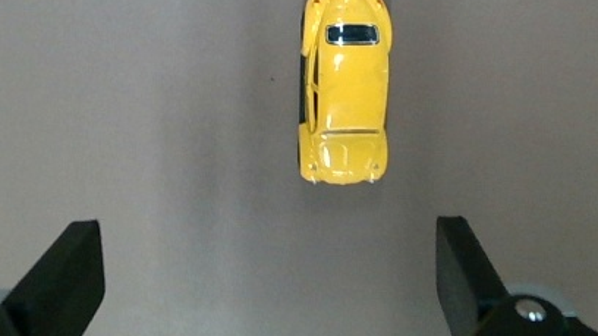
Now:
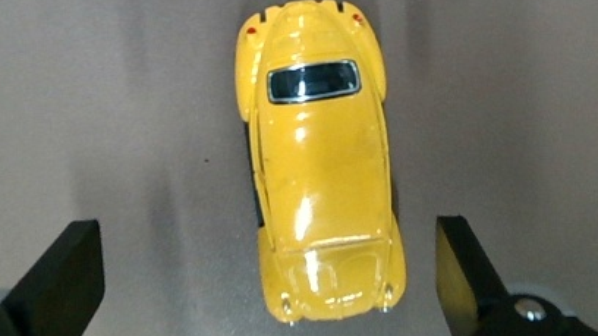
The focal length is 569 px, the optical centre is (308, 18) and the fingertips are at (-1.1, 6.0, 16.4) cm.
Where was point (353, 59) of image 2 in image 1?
[375, 25]
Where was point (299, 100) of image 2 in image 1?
[342, 43]
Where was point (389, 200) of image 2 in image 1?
[384, 111]
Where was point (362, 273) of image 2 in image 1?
[362, 155]
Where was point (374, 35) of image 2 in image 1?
[388, 14]
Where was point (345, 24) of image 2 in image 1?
[372, 4]
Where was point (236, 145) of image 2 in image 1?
[295, 70]
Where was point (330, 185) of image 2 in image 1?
[352, 97]
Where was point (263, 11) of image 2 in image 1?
out of view
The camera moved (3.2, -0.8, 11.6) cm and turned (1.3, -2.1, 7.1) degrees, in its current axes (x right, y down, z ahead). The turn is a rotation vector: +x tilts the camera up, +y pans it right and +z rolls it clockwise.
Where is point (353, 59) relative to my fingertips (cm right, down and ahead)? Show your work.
Same point in image 1: (375, 25)
Lens distortion: small
With the camera's turn undone = (375, 25) rotated by (-1.3, 2.1, -7.1) degrees = (397, 28)
Shift in x = 397 - 353 = 44 px
Pixels from centre = 397 - 308 = 89 px
Depth = (focal length · move right - pixels from centre · move ahead) / shift = (569 · 3.2 - 89 · 11.6) / 44 = (1820.8 - 1032.4) / 44 = 788.4 / 44 = 17.9 cm
Right of the camera = (x - centre x) · depth / focal length = (353 - 308) · 17.9 / 569 = 1.4 cm
Down from the camera = (y - centre y) · depth / focal length = (59 - 18) · 17.9 / 569 = 1.3 cm
Offset = (right, down, depth) - fingertips = (1.4, 1.3, 17.9) - (-1.1, 6.0, 16.4) = (2.5, -4.7, 1.5) cm
Between the fingers? no
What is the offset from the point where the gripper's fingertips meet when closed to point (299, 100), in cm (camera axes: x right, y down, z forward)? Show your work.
Same point in image 1: (342, 43)
Lens distortion: small
With the camera's turn undone = (342, 43) rotated by (-1.3, 2.1, -7.1) degrees = (367, 50)
Shift in x = 367 - 299 = 68 px
Pixels from centre = 367 - 308 = 59 px
Depth = (focal length · move right - pixels from centre · move ahead) / shift = (569 · 3.2 - 59 · 11.6) / 68 = (1820.8 - 684.4) / 68 = 1136.4 / 68 = 16.7 cm
Right of the camera = (x - centre x) · depth / focal length = (299 - 308) · 16.7 / 569 = -0.3 cm
Down from the camera = (y - centre y) · depth / focal length = (100 - 18) · 16.7 / 569 = 2.4 cm
Offset = (right, down, depth) - fingertips = (-0.3, 2.4, 16.7) - (-1.1, 6.0, 16.4) = (0.8, -3.6, 0.3) cm
Between the fingers? no
